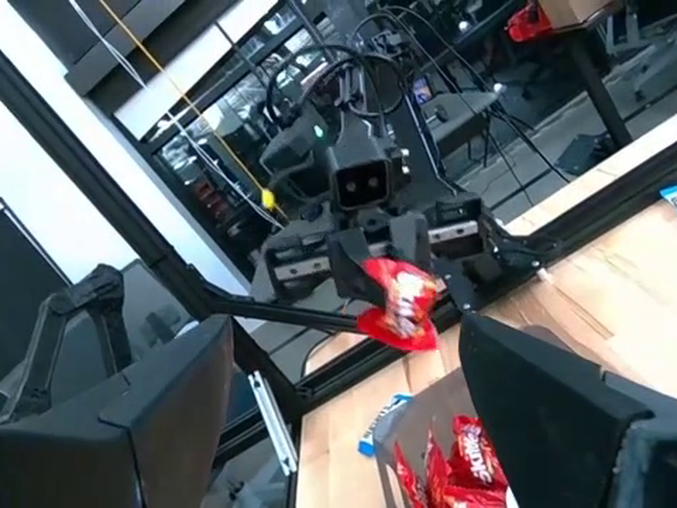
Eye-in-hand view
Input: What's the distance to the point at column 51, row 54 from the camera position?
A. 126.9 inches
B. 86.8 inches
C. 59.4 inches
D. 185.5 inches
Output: A
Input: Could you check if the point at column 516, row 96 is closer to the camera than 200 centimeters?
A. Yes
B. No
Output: B
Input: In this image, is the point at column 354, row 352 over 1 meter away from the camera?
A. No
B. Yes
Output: A
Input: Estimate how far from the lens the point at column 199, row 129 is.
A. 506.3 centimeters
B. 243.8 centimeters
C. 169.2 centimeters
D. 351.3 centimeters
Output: D
